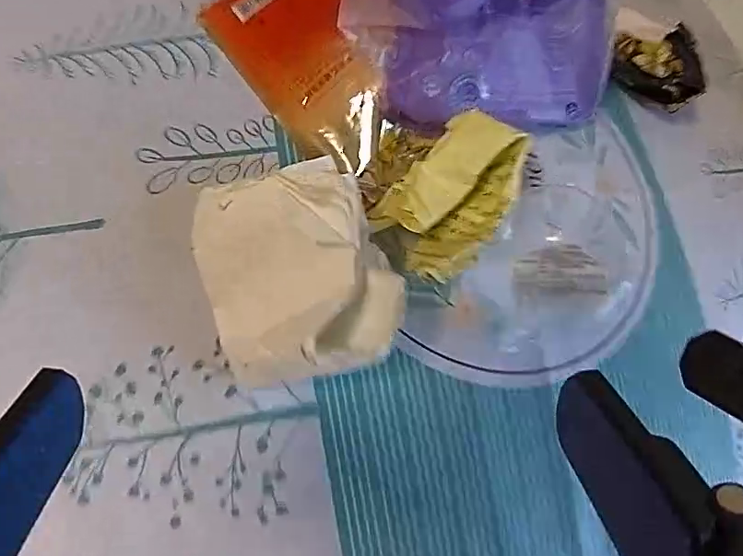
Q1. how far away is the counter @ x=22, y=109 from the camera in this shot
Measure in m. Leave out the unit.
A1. 0.279

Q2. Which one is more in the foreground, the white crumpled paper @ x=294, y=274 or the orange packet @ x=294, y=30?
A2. white crumpled paper

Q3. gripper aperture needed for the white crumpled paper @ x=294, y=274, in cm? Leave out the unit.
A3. 7.0

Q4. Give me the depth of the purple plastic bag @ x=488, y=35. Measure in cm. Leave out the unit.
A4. 26.1

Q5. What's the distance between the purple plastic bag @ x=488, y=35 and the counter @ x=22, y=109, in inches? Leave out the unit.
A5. 9.7

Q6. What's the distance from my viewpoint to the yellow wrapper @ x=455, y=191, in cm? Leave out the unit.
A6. 24.4

